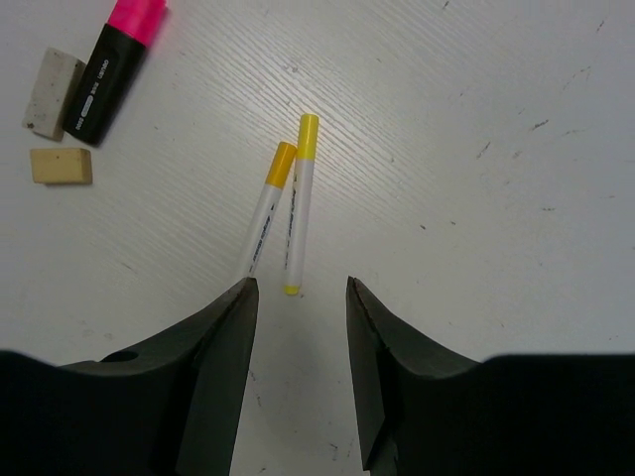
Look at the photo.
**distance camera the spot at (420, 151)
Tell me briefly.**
About 27.1 cm.

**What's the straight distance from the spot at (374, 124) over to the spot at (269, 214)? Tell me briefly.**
Best guess: 9.6 cm.

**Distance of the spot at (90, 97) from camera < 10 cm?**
no

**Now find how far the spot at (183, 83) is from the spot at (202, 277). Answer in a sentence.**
I get 13.2 cm.

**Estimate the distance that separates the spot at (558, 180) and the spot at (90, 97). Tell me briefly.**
Looks like 32.4 cm.

